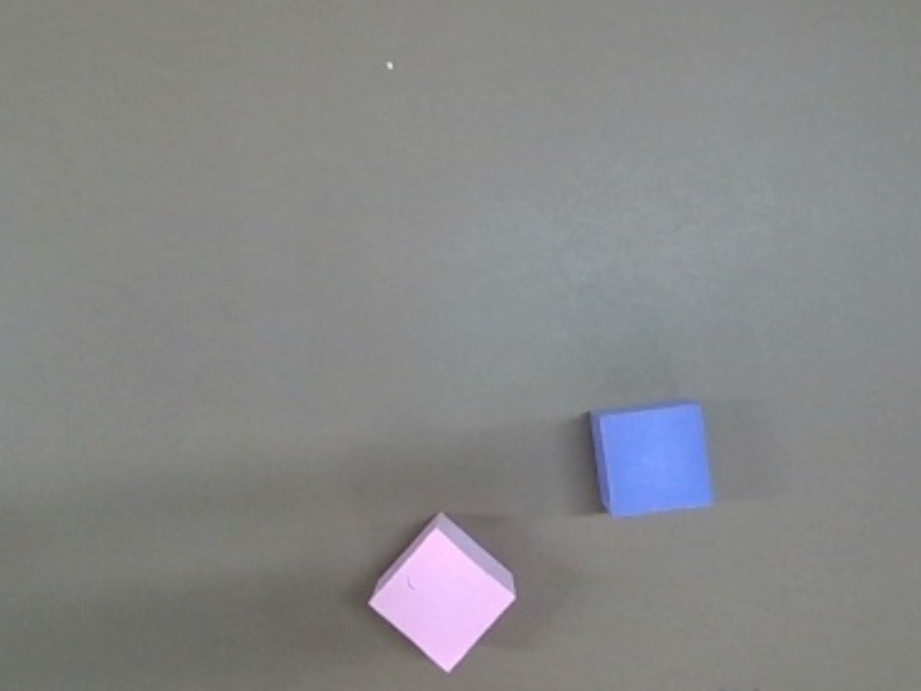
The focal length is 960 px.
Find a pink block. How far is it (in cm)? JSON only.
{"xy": [443, 591], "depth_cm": 55.1}
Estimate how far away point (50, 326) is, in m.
0.60
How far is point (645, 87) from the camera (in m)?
0.60
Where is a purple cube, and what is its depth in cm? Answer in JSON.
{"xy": [655, 460], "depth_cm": 54.7}
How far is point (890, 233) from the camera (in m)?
0.61
